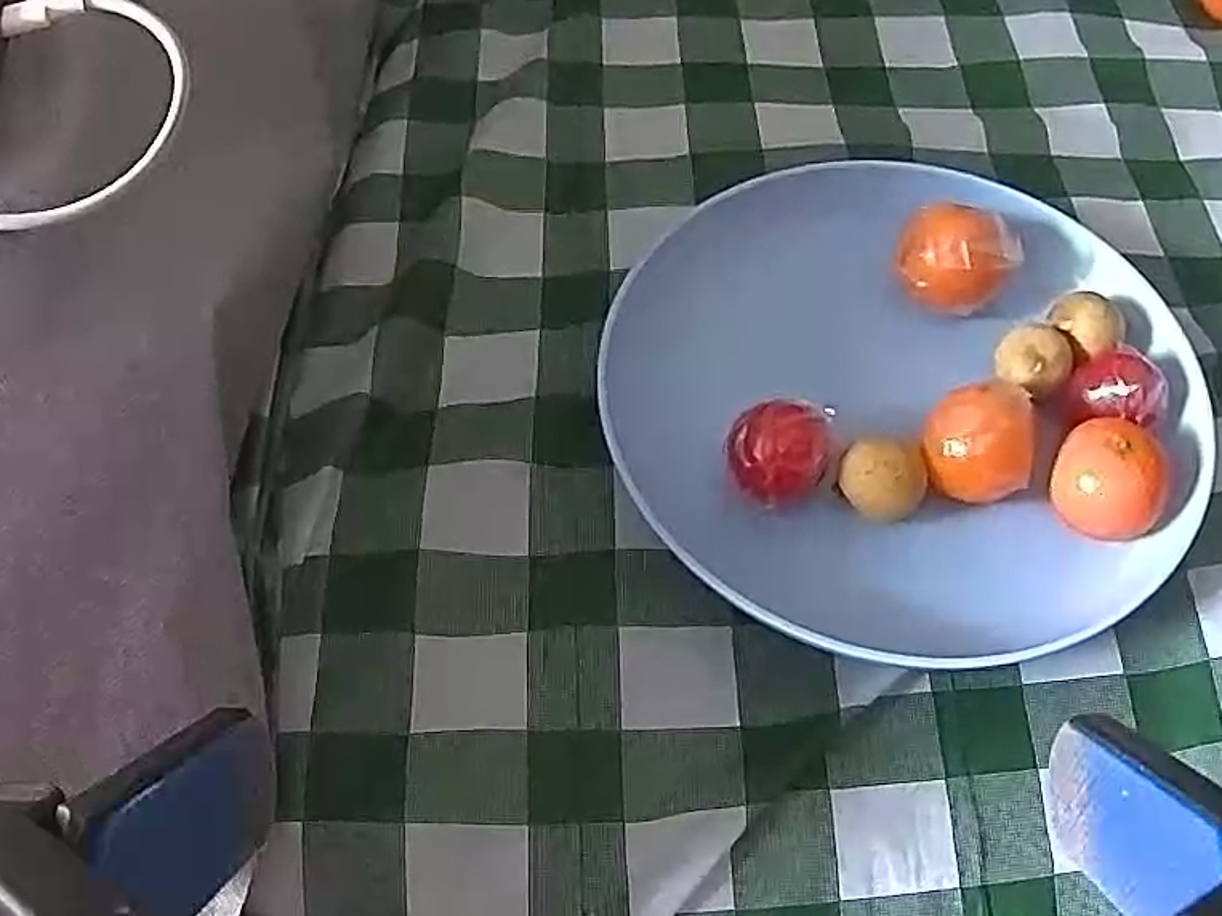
Which one would leave less free room on a small plate if set down on it, the plate @ x=769, y=295 or the orange fruit @ x=974, y=439?
=> the plate
With a single light equally far from each, which of the plate @ x=769, y=295 or the orange fruit @ x=974, y=439 would shade a tinier patch of the surface behind it?
=> the orange fruit
